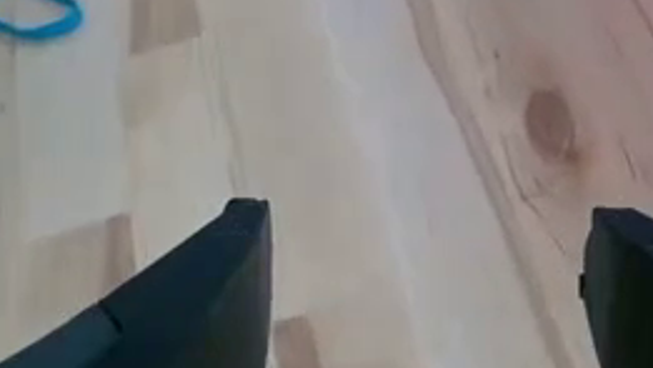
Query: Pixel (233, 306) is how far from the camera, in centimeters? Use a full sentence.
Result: Seen from the camera, pixel (233, 306) lies at a depth of 8.6 cm.
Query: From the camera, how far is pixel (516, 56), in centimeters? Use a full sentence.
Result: The estimated depth of pixel (516, 56) from the camera is 29.2 cm.
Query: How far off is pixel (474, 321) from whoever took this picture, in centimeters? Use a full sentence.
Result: The distance between the lens and pixel (474, 321) is 25.8 cm.
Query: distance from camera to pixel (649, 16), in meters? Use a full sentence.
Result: Along the camera's viewing axis, pixel (649, 16) is 0.287 m out.
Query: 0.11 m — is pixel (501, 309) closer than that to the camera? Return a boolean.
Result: false
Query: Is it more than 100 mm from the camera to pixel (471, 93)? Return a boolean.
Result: true
